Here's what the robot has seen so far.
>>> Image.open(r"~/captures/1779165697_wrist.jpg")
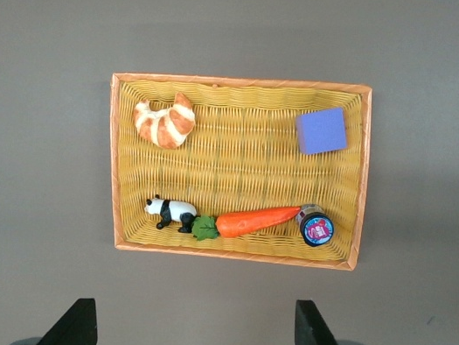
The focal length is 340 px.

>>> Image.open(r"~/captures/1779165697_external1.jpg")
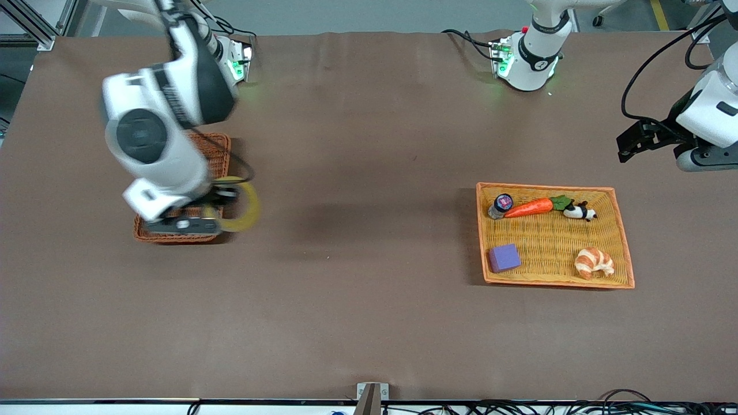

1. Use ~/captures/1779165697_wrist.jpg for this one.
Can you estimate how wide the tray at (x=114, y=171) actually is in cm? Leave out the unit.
27.8
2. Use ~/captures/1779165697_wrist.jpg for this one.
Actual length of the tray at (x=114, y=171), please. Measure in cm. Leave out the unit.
39.9
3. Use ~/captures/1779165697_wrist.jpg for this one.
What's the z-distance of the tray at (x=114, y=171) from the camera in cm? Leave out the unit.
55.0
